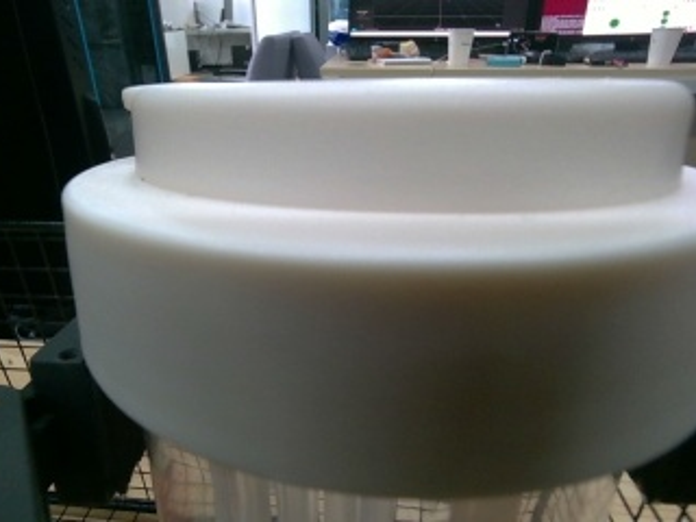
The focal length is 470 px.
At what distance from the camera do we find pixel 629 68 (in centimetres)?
132.0

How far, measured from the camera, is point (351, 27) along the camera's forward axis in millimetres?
1593

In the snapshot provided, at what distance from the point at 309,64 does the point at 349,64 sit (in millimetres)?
1891

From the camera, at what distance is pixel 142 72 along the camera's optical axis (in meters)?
1.46

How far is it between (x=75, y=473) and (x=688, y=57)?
69.78 inches

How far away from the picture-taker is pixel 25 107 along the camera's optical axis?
1.01 metres

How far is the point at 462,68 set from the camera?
1328 millimetres

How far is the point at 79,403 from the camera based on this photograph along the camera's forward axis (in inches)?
3.07

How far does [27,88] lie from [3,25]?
0.411ft

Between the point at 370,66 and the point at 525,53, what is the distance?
20.14 inches

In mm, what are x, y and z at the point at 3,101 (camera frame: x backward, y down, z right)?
(-1000, -355, -764)

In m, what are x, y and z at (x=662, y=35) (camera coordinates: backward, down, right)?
(-1.318, -0.611, 0.849)

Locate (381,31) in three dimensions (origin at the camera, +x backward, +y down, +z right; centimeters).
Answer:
(-158.7, -77.0, 11.1)

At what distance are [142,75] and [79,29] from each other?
1.189ft

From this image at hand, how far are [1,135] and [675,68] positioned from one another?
66.86 inches

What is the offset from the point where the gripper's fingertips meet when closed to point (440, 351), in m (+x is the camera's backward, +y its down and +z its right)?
(0.062, 0.003, 0.007)

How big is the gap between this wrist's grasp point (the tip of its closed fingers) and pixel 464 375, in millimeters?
62

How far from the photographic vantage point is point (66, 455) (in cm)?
8.2

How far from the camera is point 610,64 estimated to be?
4.456ft

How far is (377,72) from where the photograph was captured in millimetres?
1292
